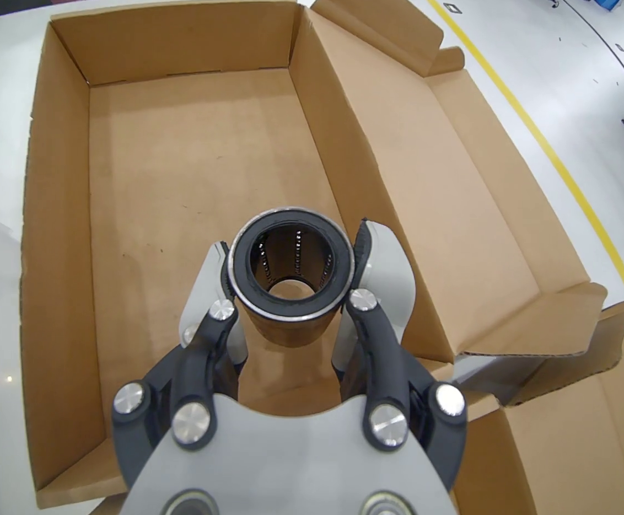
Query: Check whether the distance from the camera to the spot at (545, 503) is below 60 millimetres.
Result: No.
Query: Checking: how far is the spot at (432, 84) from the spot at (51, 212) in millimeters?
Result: ~432 millimetres
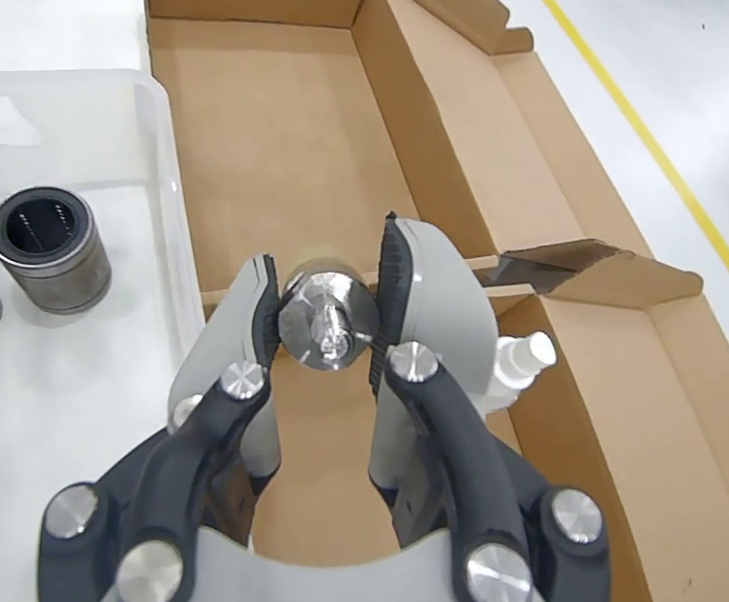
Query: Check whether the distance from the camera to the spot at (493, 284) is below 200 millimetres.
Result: No.
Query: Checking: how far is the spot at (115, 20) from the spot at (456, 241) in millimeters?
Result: ~369 millimetres
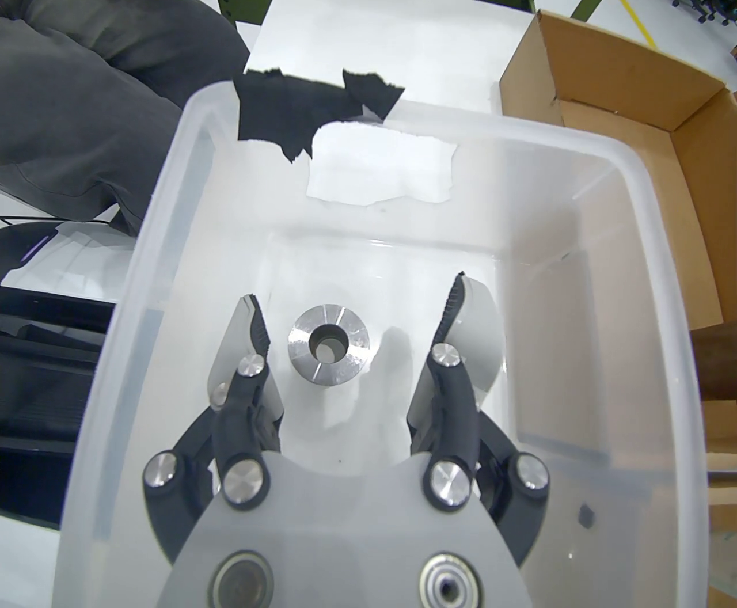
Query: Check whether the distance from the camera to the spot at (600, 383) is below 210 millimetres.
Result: Yes.
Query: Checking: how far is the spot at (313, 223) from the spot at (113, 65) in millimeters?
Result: ~441 millimetres
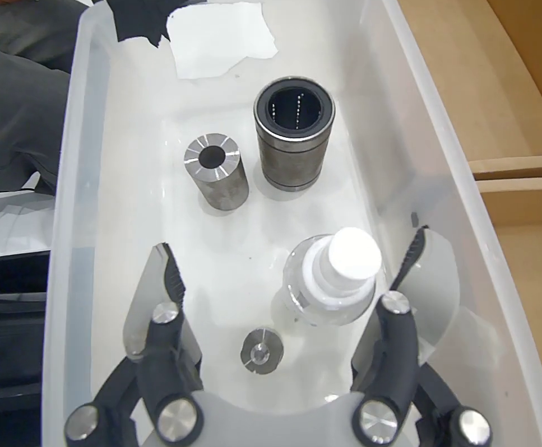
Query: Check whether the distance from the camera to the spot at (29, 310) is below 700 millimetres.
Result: Yes.
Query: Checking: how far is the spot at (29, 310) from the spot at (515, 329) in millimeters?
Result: ~695 millimetres
